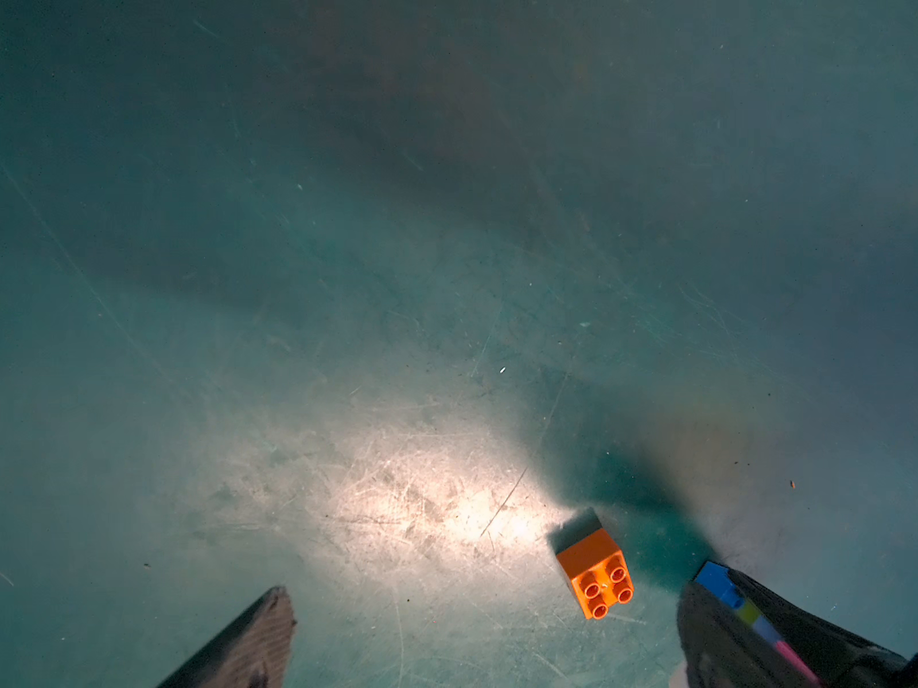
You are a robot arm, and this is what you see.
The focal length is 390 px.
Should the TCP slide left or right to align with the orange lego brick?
right
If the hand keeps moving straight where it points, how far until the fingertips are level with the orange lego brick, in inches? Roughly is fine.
approx. 3 inches
